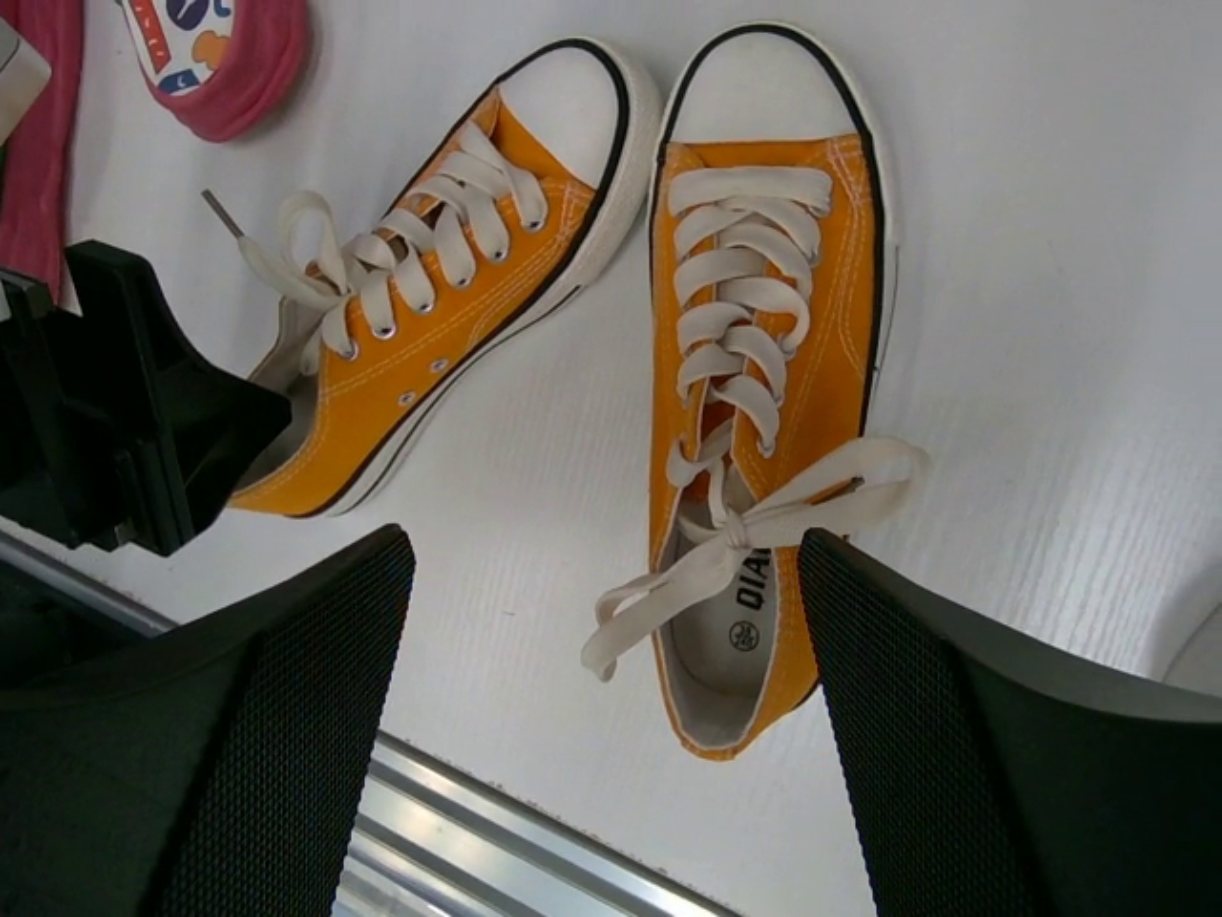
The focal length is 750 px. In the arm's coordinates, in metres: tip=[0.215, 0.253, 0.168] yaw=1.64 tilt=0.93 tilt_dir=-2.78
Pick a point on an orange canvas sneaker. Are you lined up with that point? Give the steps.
Orange canvas sneaker: pixel (774, 224)
Spot straight below the gripper: (709, 516)
Gap right in the image ≈ 0.017 m
Gap up in the image ≈ 0.093 m
Image right, in the arm's axes = (cos(yaw), sin(yaw)) = (cos(1.64), sin(1.64)) = (-0.069, 0.998)
Image up, in the arm's axes = (-sin(yaw), cos(yaw)) = (-0.998, -0.069)
Move = gap right × image right + gap up × image up = 0.017 × (-0.069, 0.998) + 0.093 × (-0.998, -0.069) = (-0.094, 0.011) m
Goal = tip + move = (0.215, 0.253) + (-0.094, 0.011) = (0.121, 0.264) m
Length of the move = √((-0.094)² + 0.011²) = 0.095 m
Lined up (within 0.02 m)? 0.095 ≥ 0.02, so no
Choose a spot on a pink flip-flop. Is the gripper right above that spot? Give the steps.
Pink flip-flop: pixel (222, 62)
Spot straight below the gripper: (709, 516)
Gap right in the image ≈ -0.231 m
Gap up in the image ≈ 0.194 m
Image right, in the arm's axes = (cos(yaw), sin(yaw)) = (cos(1.64), sin(1.64)) = (-0.069, 0.998)
Image up, in the arm's axes = (-sin(yaw), cos(yaw)) = (-0.998, -0.069)
Move = gap right × image right + gap up × image up = -0.231 × (-0.069, 0.998) + 0.194 × (-0.998, -0.069) = (-0.178, -0.244) m
Goal = tip + move = (0.215, 0.253) + (-0.178, -0.244) = (0.037, 0.009) m
Length of the move = √((-0.178)² + (-0.244)²) = 0.302 m
Lined up (within 0.02 m)? 0.302 ≥ 0.02, so no
